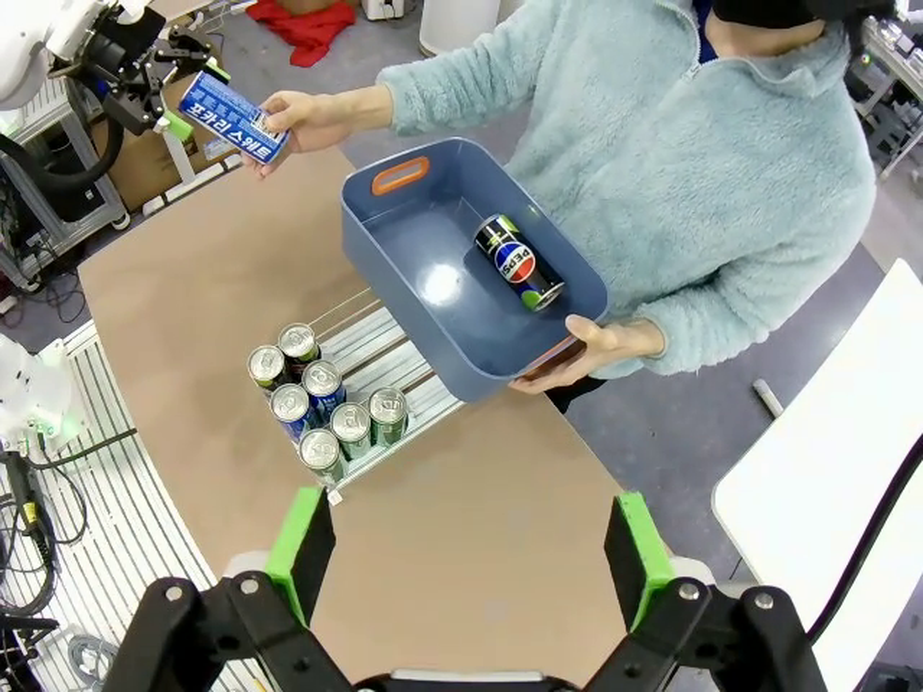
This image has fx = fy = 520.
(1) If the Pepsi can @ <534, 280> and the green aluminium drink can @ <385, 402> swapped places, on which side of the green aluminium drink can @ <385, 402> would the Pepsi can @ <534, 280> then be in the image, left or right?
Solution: left
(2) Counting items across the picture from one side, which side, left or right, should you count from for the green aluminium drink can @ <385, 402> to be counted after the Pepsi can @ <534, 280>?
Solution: right
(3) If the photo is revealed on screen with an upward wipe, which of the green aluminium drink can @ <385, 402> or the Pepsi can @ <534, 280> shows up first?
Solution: the green aluminium drink can
